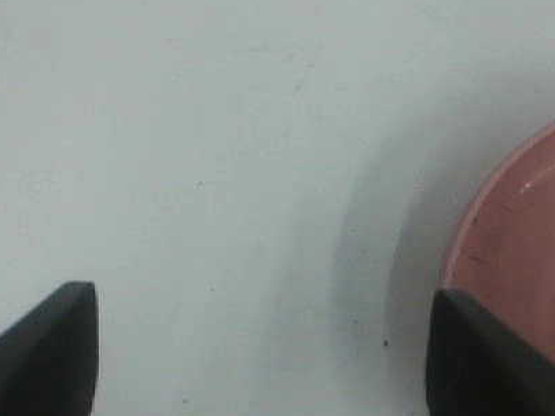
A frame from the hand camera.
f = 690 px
Input: depth of the point at (x=394, y=404)
Measure in millimetres.
Output: roughly 293mm
Input: How far does the point at (x=489, y=135) lie from the point of view of this shot (millimetres)?
Output: roughly 307mm
Input: How far off is the point at (x=113, y=91) from whoever took this picture (millimetres)?
Output: roughly 295mm
